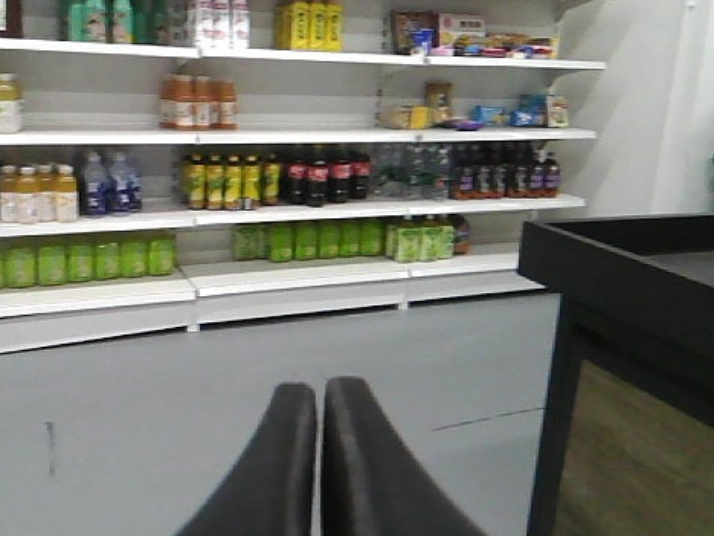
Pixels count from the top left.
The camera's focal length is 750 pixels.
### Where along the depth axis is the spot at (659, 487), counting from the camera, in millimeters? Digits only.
1204

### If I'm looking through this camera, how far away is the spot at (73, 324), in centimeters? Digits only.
249.5

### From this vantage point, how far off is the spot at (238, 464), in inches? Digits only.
3.5

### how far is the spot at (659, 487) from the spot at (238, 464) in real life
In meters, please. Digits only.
1.254

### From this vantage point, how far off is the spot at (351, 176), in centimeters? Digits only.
305.6

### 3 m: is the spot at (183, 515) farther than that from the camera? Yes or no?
No

